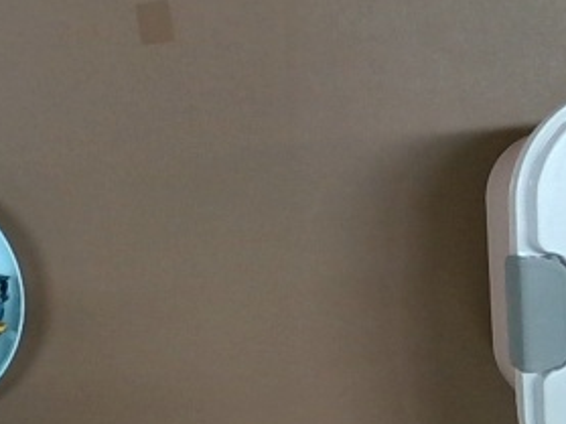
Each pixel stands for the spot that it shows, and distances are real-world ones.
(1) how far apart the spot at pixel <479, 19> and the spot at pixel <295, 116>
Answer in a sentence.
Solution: The distance separating the spot at pixel <479, 19> and the spot at pixel <295, 116> is roughly 14.8cm.
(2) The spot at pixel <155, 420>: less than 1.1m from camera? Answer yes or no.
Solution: Yes.
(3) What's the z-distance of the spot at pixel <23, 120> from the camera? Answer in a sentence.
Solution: The estimated depth of the spot at pixel <23, 120> from the camera is 56.4cm.
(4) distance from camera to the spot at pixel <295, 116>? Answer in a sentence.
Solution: In camera coordinates, the spot at pixel <295, 116> has a depth of 57.6cm.
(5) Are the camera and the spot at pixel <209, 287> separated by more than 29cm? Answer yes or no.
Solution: Yes.
